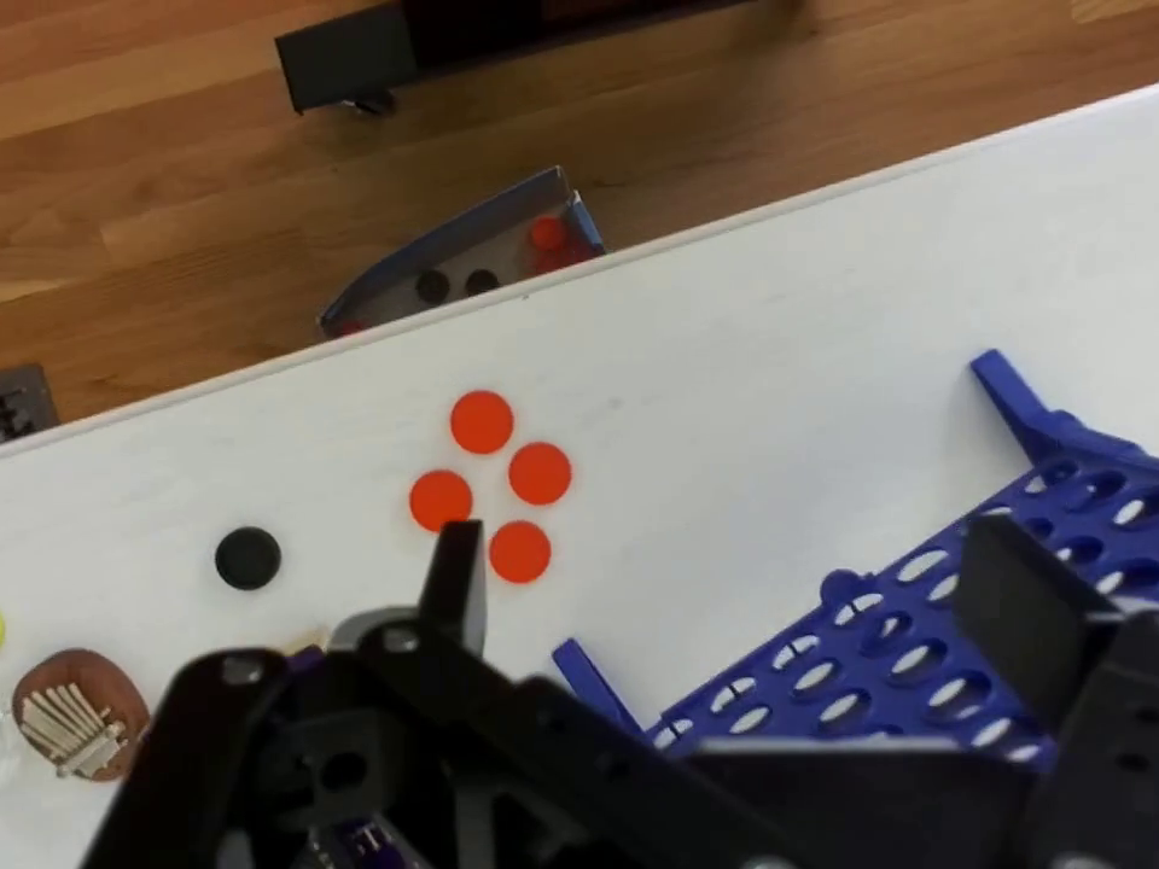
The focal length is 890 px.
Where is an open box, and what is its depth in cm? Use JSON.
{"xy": [449, 241], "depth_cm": 83.4}
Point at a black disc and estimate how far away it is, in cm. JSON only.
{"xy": [248, 557], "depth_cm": 45.4}
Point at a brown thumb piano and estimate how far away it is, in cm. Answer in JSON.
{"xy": [79, 713], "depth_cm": 44.7}
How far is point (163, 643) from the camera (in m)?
0.461
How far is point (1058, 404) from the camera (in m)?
0.456
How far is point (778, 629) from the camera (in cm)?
47.0
